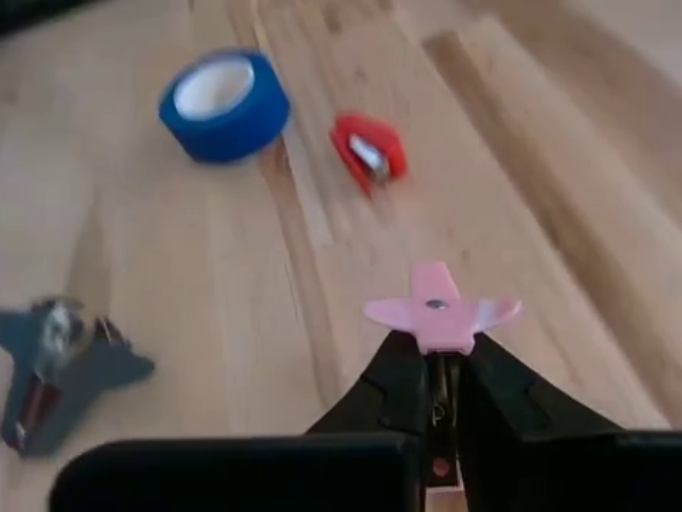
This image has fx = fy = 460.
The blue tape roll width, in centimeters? 5.9 cm
